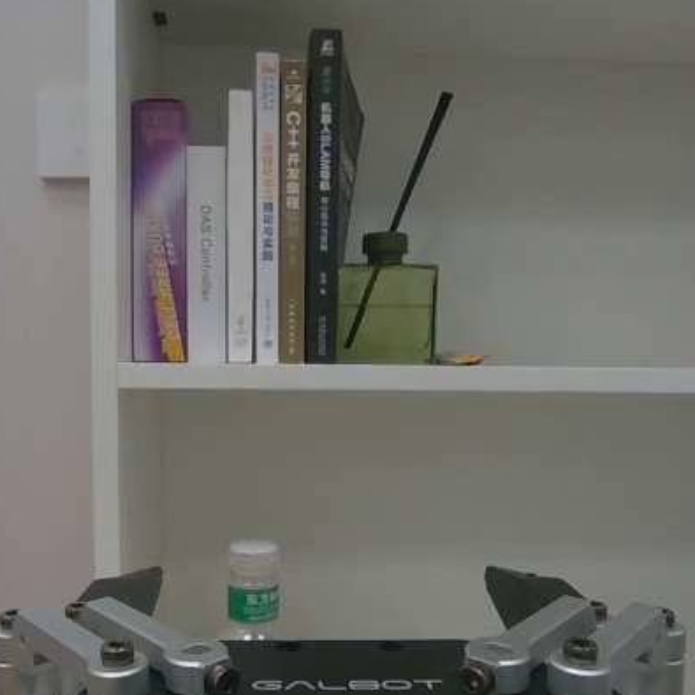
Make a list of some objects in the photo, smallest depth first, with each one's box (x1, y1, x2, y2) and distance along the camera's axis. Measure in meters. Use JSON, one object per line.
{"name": "white book", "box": [255, 51, 280, 364], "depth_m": 0.524}
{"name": "brown book", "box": [280, 58, 308, 364], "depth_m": 0.529}
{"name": "clear plastic bottle", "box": [222, 540, 282, 640], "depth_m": 0.530}
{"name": "purple book", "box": [132, 99, 187, 362], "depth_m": 0.531}
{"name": "white book", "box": [227, 90, 255, 362], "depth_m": 0.533}
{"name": "black book", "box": [304, 30, 364, 362], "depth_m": 0.535}
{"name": "white book", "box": [187, 146, 227, 364], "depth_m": 0.540}
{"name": "green glass diffuser bottle", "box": [338, 232, 438, 364], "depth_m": 0.611}
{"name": "white box", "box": [37, 84, 90, 179], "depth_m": 0.706}

